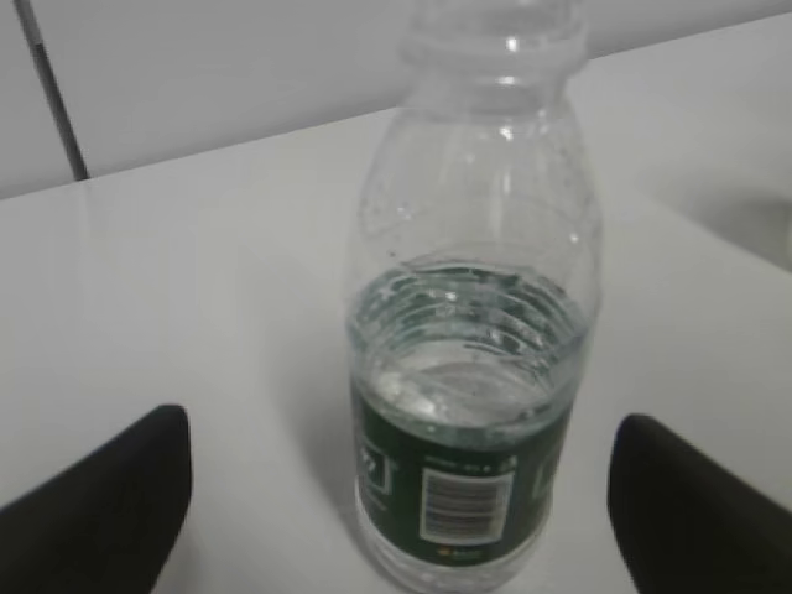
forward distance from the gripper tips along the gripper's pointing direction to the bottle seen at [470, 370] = 2.0 centimeters
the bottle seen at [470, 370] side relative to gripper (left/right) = right
